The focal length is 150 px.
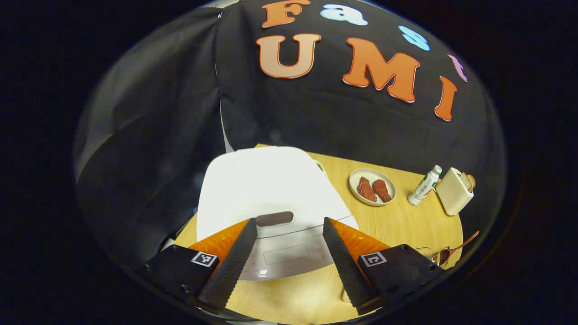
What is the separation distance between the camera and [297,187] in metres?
0.246

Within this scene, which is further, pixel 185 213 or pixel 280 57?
pixel 185 213

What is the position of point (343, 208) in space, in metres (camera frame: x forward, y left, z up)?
(0.205, -0.085, -0.079)

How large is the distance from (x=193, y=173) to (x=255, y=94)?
0.602m

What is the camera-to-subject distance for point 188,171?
0.643 metres

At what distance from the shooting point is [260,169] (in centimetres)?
28.2

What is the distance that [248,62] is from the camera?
55.1 centimetres

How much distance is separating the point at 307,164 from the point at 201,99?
0.708 metres

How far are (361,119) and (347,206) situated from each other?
44.3 cm

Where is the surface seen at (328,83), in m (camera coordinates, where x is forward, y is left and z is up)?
(0.523, -0.170, 0.398)

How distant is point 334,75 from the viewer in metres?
0.487

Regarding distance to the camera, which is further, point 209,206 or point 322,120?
point 322,120

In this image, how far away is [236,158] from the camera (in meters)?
0.310

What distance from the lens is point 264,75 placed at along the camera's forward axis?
22.97 inches

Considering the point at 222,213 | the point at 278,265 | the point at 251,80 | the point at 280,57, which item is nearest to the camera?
the point at 278,265

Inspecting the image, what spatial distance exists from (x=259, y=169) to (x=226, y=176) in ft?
0.225

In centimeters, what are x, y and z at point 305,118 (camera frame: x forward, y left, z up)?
(67.7, -7.9, 25.3)

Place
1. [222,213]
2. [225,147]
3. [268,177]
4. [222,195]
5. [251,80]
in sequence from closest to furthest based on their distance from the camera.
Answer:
[222,213]
[222,195]
[268,177]
[251,80]
[225,147]

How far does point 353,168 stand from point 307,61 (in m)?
0.583

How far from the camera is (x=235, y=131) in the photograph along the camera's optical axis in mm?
870

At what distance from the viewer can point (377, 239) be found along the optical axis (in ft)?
0.993

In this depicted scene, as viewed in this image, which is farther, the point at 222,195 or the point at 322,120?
the point at 322,120

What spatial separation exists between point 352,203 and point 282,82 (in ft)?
2.149
